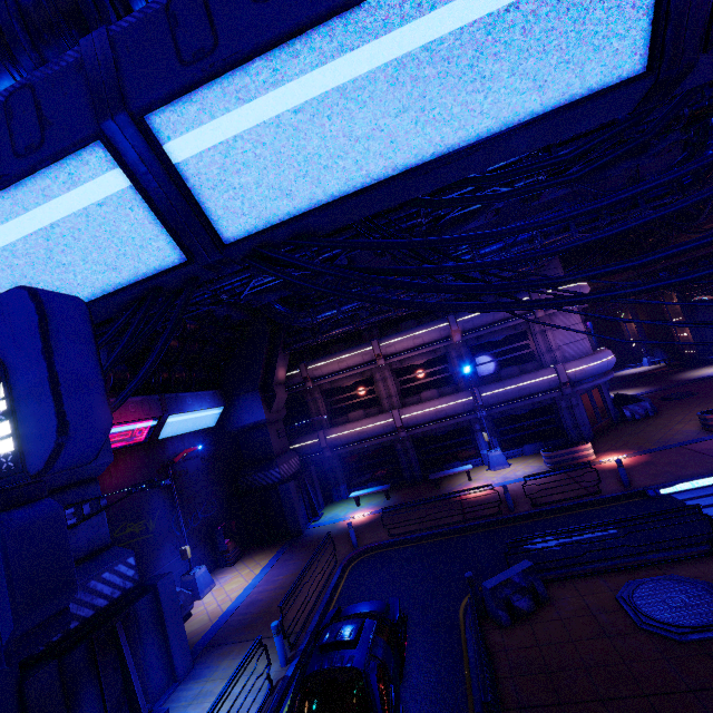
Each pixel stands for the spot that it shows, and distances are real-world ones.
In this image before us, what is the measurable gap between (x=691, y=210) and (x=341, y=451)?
2479 centimetres

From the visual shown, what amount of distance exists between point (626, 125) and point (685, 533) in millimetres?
11814

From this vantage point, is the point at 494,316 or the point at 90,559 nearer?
the point at 90,559

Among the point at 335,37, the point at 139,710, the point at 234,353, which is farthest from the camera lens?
the point at 234,353

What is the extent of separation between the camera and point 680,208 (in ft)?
11.7

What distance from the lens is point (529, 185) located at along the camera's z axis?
447cm

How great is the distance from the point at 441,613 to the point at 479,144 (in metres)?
11.4

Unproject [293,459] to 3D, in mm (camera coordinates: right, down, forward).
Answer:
(-3915, 6409, 22172)

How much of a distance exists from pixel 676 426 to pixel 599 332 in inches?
1608

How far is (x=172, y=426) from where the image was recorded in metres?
17.1

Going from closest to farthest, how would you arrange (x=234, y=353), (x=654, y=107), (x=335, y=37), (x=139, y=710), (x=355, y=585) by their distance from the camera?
(x=335, y=37), (x=654, y=107), (x=139, y=710), (x=355, y=585), (x=234, y=353)

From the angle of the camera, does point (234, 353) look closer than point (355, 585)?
No

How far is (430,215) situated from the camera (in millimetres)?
7602

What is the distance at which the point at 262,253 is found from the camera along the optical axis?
4.25 meters

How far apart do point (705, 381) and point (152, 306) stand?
3606cm

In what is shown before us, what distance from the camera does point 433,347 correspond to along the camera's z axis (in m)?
22.2

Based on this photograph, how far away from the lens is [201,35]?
3154 millimetres

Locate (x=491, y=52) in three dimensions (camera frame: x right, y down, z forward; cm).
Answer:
(121, -272, 319)

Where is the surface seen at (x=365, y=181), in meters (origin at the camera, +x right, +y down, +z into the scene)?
(0.10, -1.88, 3.83)

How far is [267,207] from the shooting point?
3.96m

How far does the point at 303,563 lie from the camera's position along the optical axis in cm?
1547

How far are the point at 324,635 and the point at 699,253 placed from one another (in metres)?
35.5
